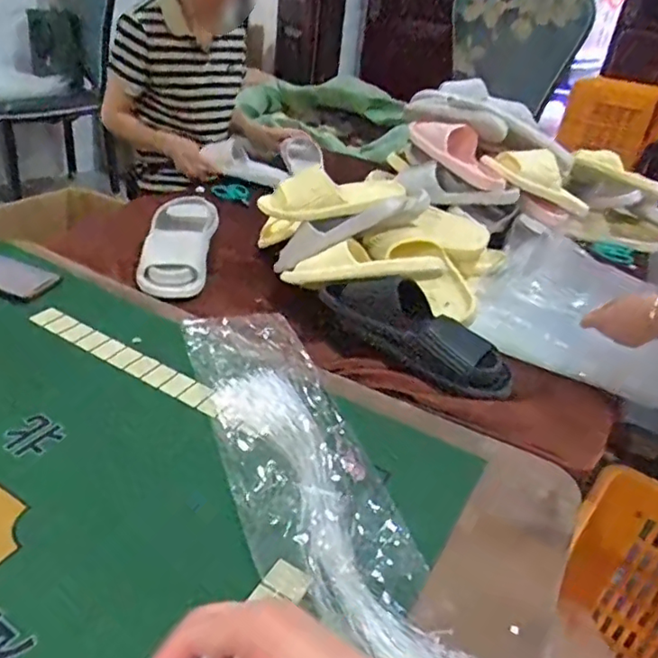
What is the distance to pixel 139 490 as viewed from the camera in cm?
59.0

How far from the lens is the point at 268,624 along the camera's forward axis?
0.330 meters

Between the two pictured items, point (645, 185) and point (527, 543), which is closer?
point (527, 543)

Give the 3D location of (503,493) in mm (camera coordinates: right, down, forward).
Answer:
(190, 179, 629)

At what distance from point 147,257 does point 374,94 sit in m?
1.573

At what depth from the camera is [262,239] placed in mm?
1108

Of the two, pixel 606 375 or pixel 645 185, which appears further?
pixel 645 185

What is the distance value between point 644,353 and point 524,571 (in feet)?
1.441

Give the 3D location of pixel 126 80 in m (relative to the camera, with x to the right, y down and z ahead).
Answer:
(-0.529, -0.649, 1.513)

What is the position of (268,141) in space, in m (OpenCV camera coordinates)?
(-0.180, -0.555, 1.710)

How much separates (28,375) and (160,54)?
107.0cm

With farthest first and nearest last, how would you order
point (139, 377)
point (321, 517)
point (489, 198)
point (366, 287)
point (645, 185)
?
1. point (645, 185)
2. point (489, 198)
3. point (366, 287)
4. point (139, 377)
5. point (321, 517)

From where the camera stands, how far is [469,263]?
1023mm

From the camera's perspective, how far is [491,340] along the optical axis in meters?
0.941

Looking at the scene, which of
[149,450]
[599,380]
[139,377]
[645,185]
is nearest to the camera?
[149,450]

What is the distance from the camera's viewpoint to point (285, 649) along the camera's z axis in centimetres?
32.6

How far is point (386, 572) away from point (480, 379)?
0.329 meters

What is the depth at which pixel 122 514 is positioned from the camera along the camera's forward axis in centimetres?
56.6

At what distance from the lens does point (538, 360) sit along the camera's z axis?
0.937 m

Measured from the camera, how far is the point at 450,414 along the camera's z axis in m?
0.729

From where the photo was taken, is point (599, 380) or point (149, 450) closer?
point (149, 450)

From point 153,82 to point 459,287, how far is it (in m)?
1.090

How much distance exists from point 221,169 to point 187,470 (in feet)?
3.350
